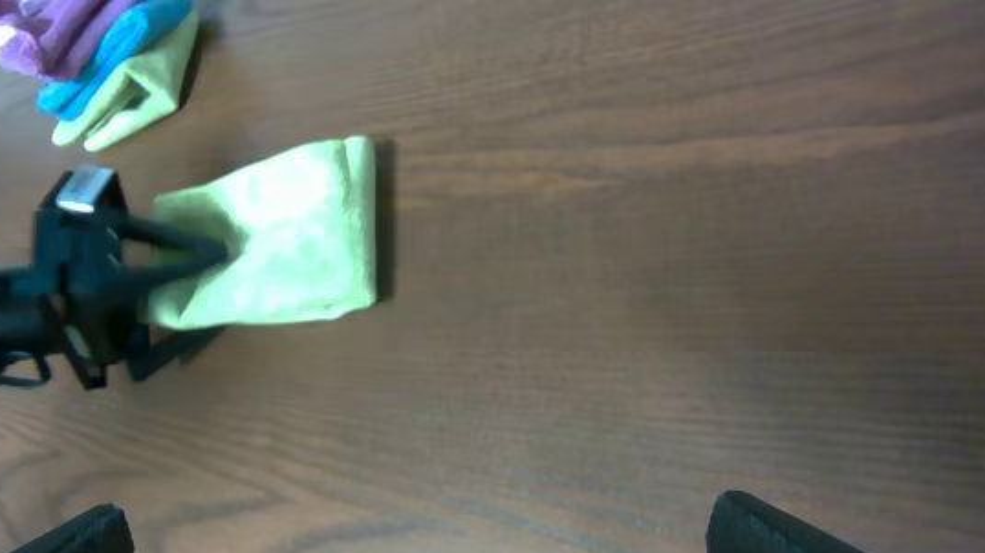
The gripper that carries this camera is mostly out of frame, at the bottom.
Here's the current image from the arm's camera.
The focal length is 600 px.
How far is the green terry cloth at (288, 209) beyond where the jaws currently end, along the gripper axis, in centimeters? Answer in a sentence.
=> The green terry cloth at (288, 209) lies ahead of the gripper tips, along the gripper axis, by 28.8 centimeters.
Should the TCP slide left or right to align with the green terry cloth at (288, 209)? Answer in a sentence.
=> From the hand's current position, the green terry cloth at (288, 209) is to the left.
